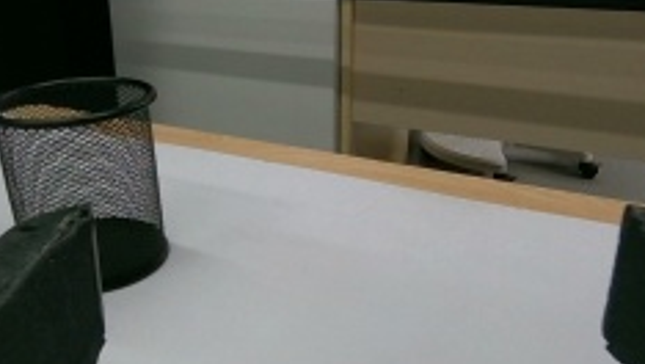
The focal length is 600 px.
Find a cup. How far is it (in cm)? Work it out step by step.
Position in the image: (78, 169)
Edge pixels: (7, 189), (155, 178)
Size in pixels = √((155 − 7)² + (189 − 178)²) = 148 px
True size ≈ 7.4 cm
Distance from the camera = focal length × true size / size in pixels = 600 × 7.4 / 148 = 30.0 cm
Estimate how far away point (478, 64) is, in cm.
141.0
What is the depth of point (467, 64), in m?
1.42
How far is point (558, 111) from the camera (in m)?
1.37
